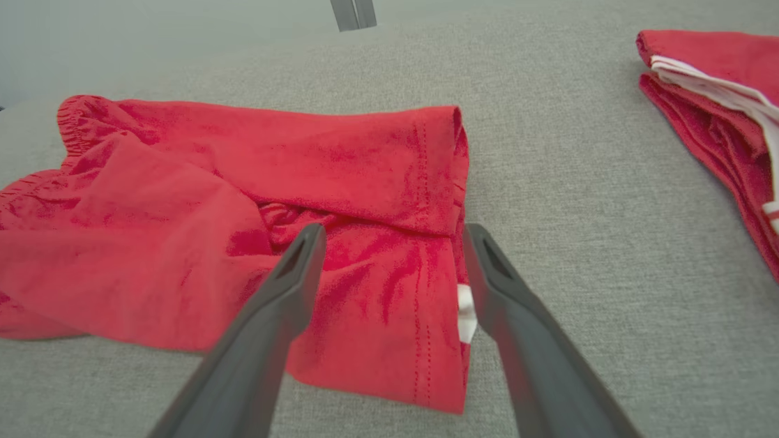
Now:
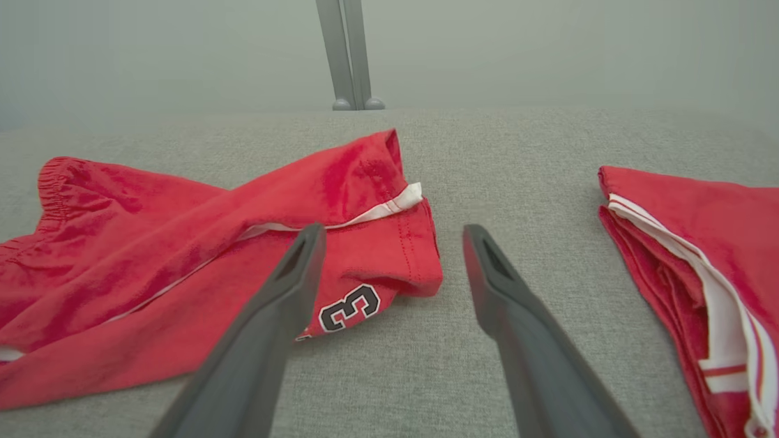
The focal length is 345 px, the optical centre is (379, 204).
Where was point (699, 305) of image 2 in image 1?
[760, 152]
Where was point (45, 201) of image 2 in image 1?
[66, 136]
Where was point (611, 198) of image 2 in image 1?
[654, 59]
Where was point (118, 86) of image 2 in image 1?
[120, 50]
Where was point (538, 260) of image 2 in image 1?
[577, 135]
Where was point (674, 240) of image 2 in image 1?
[728, 90]
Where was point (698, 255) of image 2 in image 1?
[758, 100]
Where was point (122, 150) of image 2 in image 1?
[132, 95]
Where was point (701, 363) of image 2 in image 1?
[765, 207]
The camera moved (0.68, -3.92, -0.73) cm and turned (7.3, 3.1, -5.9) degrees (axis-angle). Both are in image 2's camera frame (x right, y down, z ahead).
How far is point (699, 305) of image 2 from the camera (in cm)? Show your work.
Same point in image 1: (760, 152)
Lens distortion: too large to triangulate
Depth by eye ≈ 17.6 cm
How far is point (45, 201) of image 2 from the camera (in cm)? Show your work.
Same point in image 1: (66, 136)
Lens distortion: too large to triangulate
Depth by eye ≈ 24.9 cm
